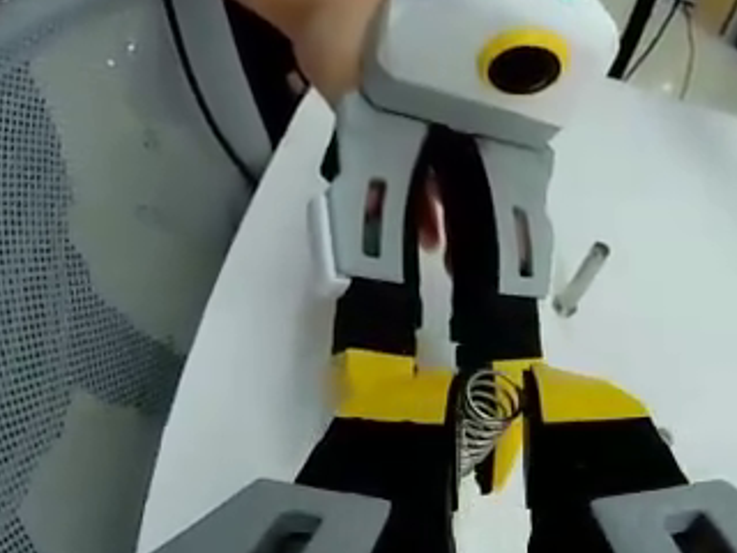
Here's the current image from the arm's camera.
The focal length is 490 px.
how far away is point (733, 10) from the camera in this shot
315.5 centimeters
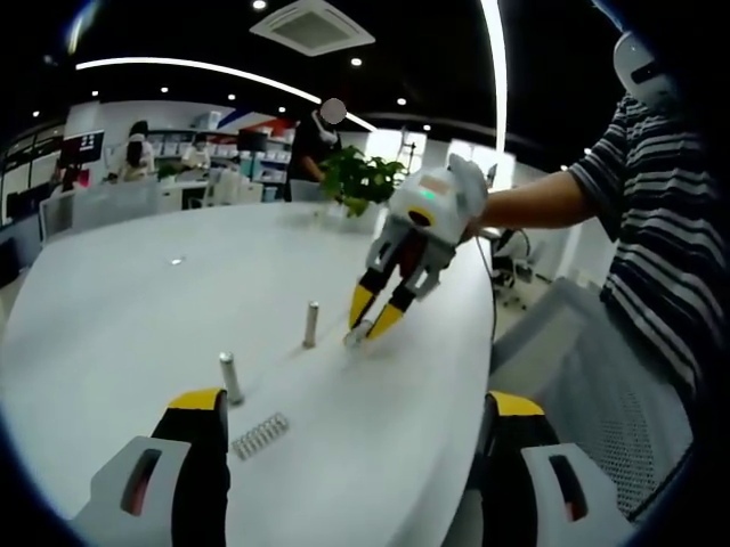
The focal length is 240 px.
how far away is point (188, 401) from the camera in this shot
7.0 centimeters
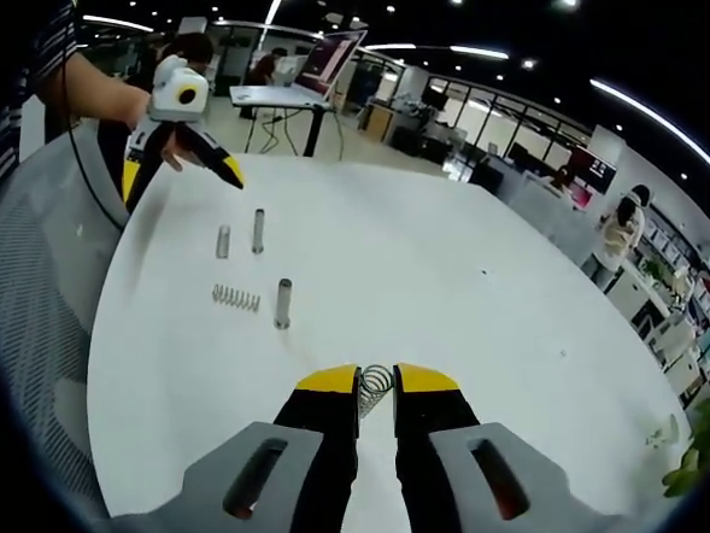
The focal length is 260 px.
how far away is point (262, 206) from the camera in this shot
40.2 centimeters
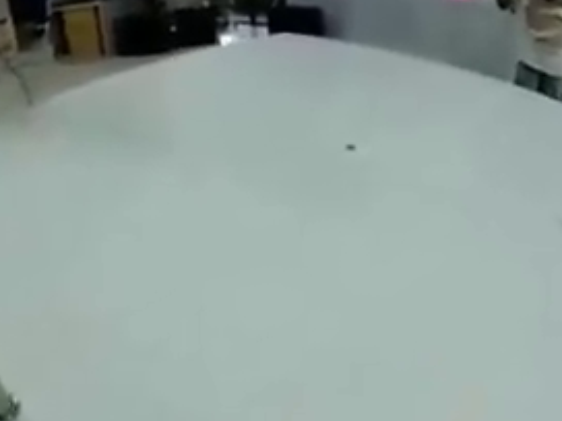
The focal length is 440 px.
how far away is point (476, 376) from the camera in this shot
19.8 centimeters
